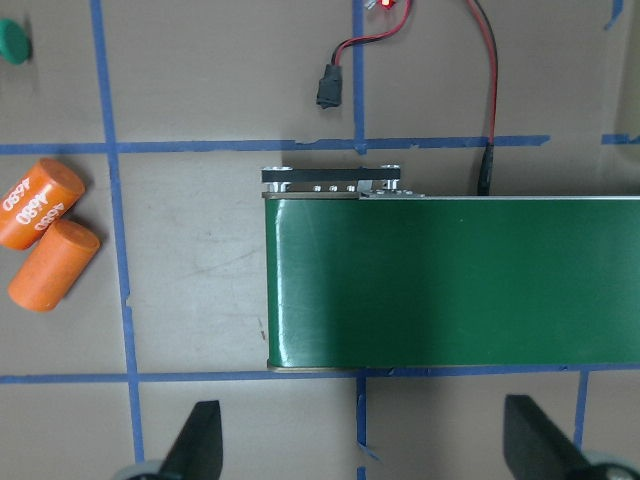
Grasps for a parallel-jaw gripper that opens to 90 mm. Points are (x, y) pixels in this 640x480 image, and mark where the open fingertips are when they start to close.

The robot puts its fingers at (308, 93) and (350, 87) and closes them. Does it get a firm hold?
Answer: Yes

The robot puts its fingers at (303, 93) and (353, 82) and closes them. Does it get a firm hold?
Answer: Yes

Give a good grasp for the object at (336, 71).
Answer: [[308, 81], [355, 91]]

